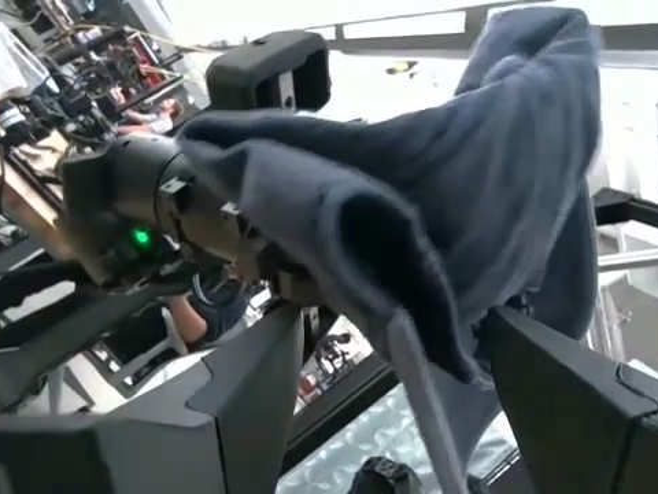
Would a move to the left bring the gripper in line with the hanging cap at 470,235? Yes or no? No.
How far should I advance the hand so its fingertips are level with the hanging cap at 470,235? I'd say 1.6 centimeters.
